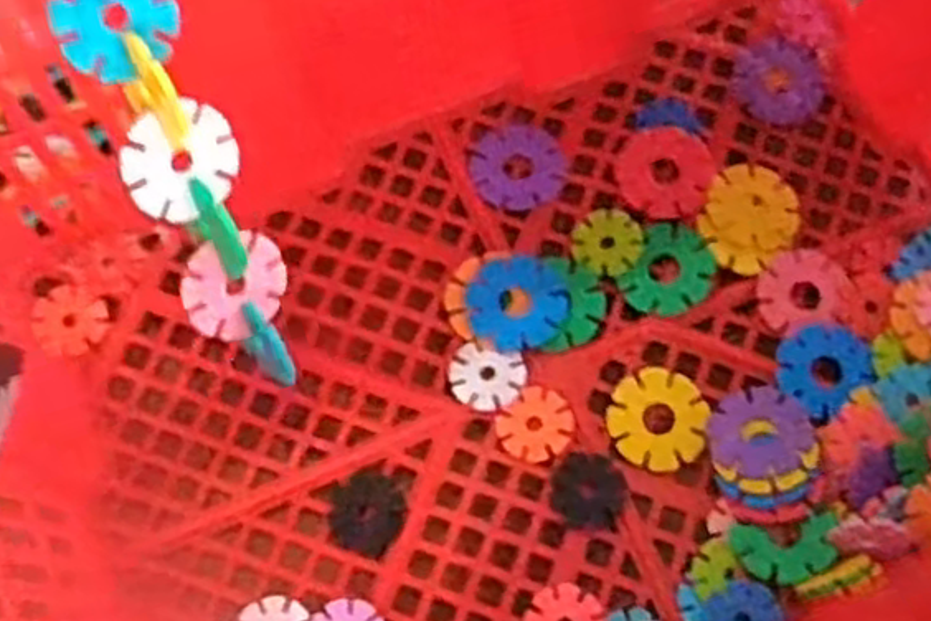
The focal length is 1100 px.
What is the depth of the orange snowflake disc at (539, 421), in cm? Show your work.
Endpoints: (493, 425), (576, 425)
Real span ≈ 3.6 cm
Span in pixels = 576 - 493 = 83 px
Distance = focal length · real span / span in pixels = 1100 · 3.6 / 83 = 47.7 cm
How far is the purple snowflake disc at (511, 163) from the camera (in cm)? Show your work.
Endpoints: (467, 168), (568, 168)
Real span ≈ 4.7 cm
Span in pixels = 568 - 467 = 101 px
Distance = focal length · real span / span in pixels = 1100 · 4.7 / 101 = 51.2 cm
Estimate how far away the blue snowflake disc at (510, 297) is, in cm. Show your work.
Endpoints: (462, 304), (572, 304)
Real span ≈ 4.9 cm
Span in pixels = 572 - 462 = 110 px
Distance = focal length · real span / span in pixels = 1100 · 4.9 / 110 = 49.0 cm
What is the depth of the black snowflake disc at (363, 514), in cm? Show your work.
Endpoints: (372, 468), (372, 559)
Real span ≈ 3.8 cm
Span in pixels = 559 - 468 = 91 px
Distance = focal length · real span / span in pixels = 1100 · 3.8 / 91 = 45.9 cm
